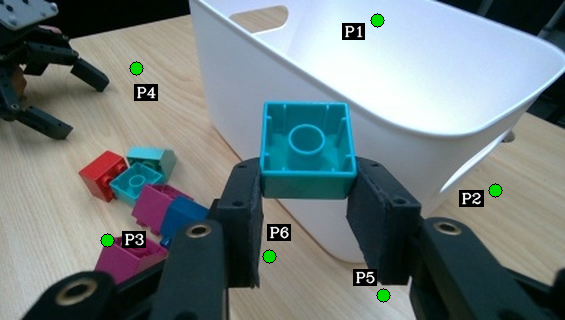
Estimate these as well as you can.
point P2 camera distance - 0.30 m.
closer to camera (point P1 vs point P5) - Point P5.
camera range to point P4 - 0.42 m.
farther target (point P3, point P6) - Point P6.
